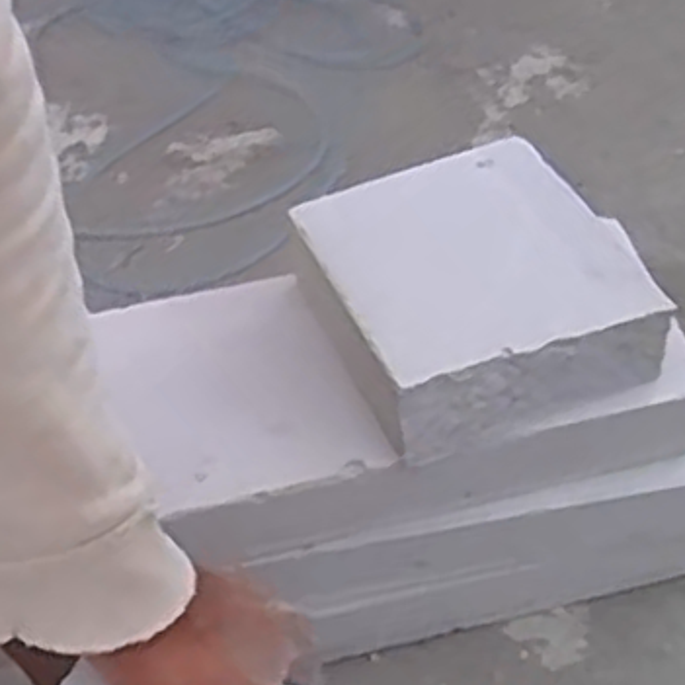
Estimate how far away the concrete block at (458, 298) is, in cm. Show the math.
Edges: (332, 340), (625, 237)
True size ≈ 22.6 cm
Size in the image = √((625 - 332)² + (340 - 237)²) = 311 px
Focal length ≈ 1160 px
Depth = focal length × true size / size in the image = 1160 × 22.6 / 311 = 84.3 cm
